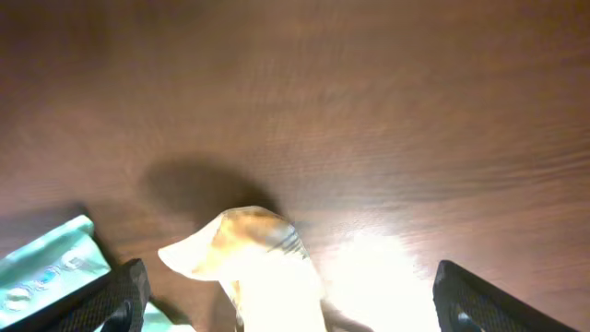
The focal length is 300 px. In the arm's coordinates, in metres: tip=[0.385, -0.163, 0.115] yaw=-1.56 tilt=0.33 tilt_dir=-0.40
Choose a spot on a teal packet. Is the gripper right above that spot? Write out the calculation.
Teal packet: pixel (46, 267)
Going straight down, the gripper lands at: (270, 191)
Error right in the image ≈ -0.134 m
Error up in the image ≈ -0.037 m
Image right, in the arm's axes = (cos(yaw), sin(yaw)) = (cos(-1.56), sin(-1.56)) = (0.011, -1.000)
Image up, in the arm's axes = (-sin(yaw), cos(yaw)) = (1.000, 0.011)
Move = error right × image right + error up × image up = -0.134 × (0.011, -1.000) + (-0.037) × (1.000, 0.011) = (-0.038, 0.134) m
Target = tip + move = (0.385, -0.163) + (-0.038, 0.134) = (0.347, -0.029) m
Distance to move = √((-0.038)² + 0.134²) = 0.139 m
Lined up (within 0.02 m)? 0.139 ≥ 0.02, so no
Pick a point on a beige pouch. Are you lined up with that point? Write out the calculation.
Beige pouch: pixel (249, 249)
Going straight down, the gripper lands at: (270, 191)
Error right in the image ≈ -0.015 m
Error up in the image ≈ -0.023 m
Image right, in the arm's axes = (cos(yaw), sin(yaw)) = (cos(-1.56), sin(-1.56)) = (0.011, -1.000)
Image up, in the arm's axes = (-sin(yaw), cos(yaw)) = (1.000, 0.011)
Move = error right × image right + error up × image up = -0.015 × (0.011, -1.000) + (-0.023) × (1.000, 0.011) = (-0.023, 0.015) m
Target = tip + move = (0.385, -0.163) + (-0.023, 0.015) = (0.362, -0.148) m
Distance to move = √((-0.023)² + 0.015²) = 0.027 m
Lined up (within 0.02 m)? 0.027 ≥ 0.02, so no
